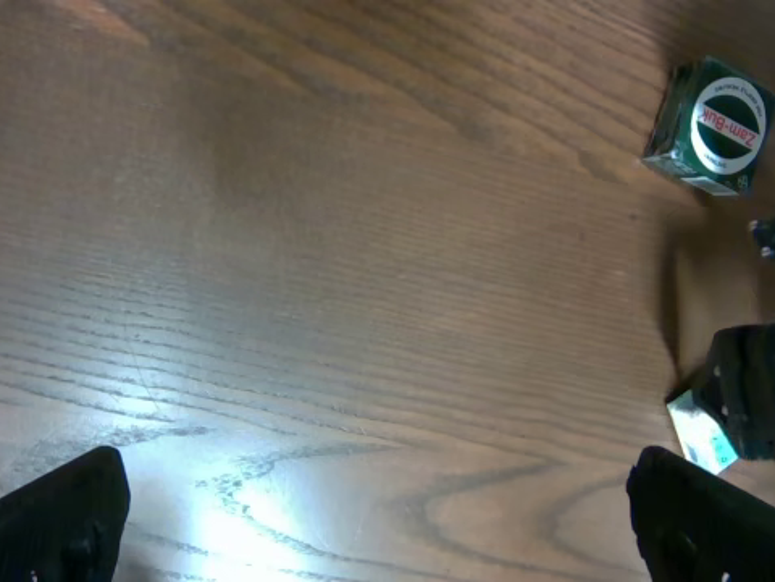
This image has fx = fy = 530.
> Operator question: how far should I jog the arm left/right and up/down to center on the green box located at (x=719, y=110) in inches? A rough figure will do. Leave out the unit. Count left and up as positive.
(-8, 1)
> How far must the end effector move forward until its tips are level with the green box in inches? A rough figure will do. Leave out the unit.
10
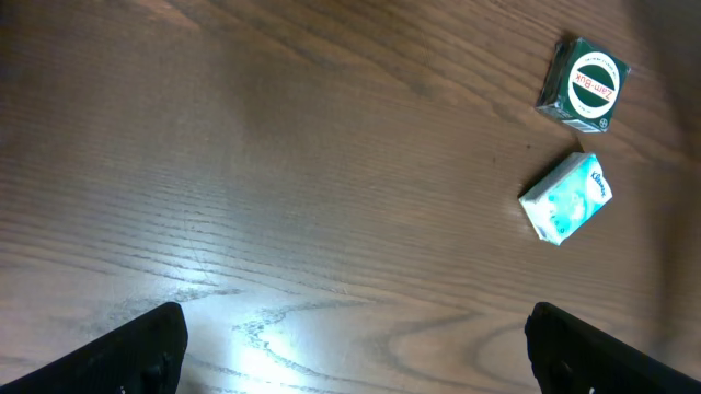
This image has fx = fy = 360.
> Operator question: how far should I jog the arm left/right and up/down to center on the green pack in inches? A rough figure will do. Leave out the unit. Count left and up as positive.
(-8, 1)
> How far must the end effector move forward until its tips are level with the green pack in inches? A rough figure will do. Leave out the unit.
10
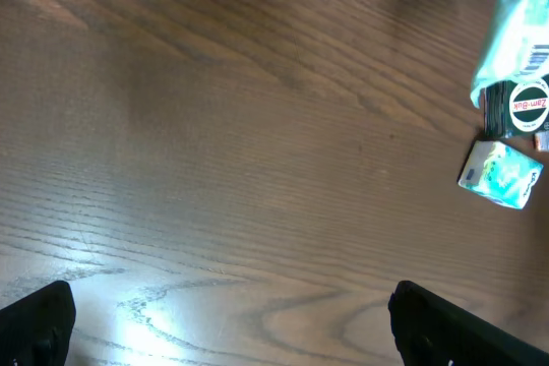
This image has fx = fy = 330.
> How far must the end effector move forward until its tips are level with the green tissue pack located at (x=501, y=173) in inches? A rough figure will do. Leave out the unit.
10
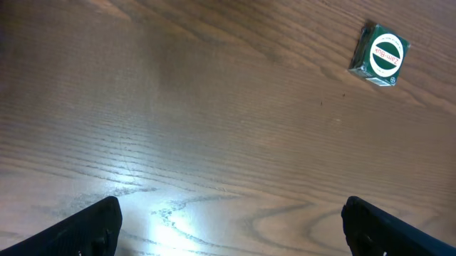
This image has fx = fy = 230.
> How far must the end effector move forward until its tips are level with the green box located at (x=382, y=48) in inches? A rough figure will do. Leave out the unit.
10
